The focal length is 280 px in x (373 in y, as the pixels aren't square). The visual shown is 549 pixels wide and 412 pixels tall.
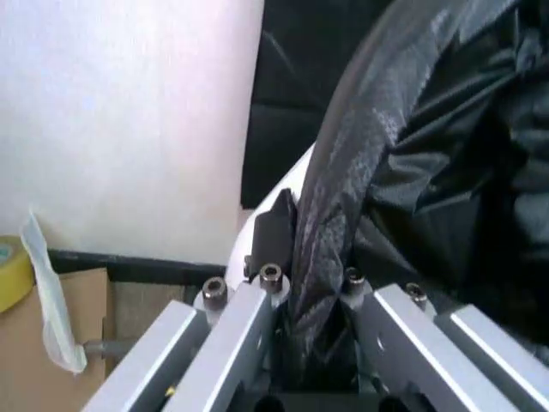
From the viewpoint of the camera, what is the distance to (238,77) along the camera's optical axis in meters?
0.331

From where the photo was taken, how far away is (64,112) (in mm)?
326

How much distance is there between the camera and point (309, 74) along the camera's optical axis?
30.9 centimetres

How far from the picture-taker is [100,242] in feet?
1.476

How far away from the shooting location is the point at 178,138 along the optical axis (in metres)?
0.367

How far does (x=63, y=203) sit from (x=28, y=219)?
0.180 ft

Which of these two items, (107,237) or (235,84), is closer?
(235,84)

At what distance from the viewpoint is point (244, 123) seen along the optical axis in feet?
1.194

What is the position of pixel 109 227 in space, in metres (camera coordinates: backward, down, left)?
(-0.435, 0.024, 0.255)

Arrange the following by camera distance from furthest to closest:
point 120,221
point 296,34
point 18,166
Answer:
point 120,221 > point 18,166 > point 296,34

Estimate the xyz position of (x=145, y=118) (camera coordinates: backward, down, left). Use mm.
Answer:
(-345, -83, 157)

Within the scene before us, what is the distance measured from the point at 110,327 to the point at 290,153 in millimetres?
342

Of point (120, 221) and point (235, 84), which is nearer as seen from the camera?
point (235, 84)

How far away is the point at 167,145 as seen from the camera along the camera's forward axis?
370mm

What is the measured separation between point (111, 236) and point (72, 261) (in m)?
0.076

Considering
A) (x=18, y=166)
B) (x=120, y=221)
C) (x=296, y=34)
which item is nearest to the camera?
(x=296, y=34)

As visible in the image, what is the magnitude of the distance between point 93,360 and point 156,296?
131mm

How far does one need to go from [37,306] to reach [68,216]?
10.1cm

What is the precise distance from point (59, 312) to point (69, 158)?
151 millimetres

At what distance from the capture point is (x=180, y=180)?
0.404 m

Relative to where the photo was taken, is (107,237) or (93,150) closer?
(93,150)

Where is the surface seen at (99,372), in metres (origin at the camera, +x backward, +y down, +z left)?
(-0.374, 0.167, 0.233)

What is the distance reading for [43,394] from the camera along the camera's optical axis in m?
0.345
